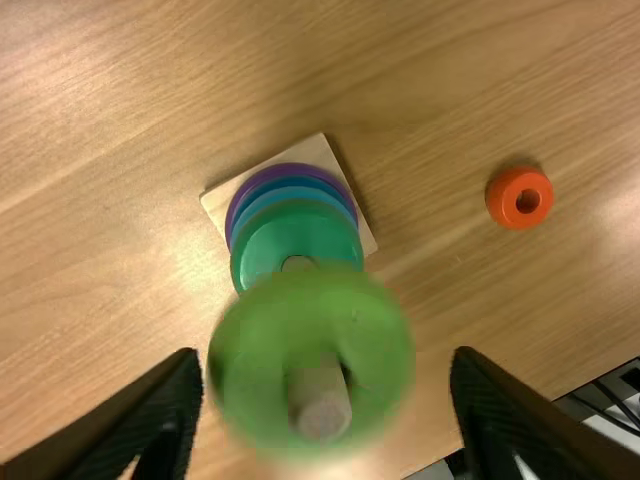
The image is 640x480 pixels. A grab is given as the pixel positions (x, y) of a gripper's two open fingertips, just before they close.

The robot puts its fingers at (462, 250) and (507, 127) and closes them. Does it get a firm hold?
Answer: No

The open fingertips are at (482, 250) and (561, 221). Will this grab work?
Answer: No

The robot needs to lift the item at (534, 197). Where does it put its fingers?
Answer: [[495, 238], [530, 151]]

